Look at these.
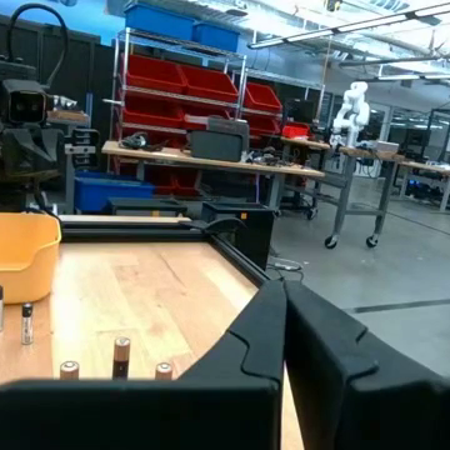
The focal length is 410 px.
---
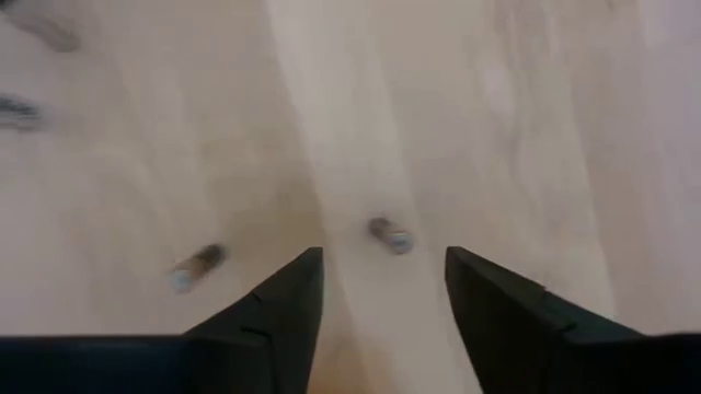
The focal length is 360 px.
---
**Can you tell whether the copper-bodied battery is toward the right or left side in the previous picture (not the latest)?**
Left

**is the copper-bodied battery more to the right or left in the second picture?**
Left

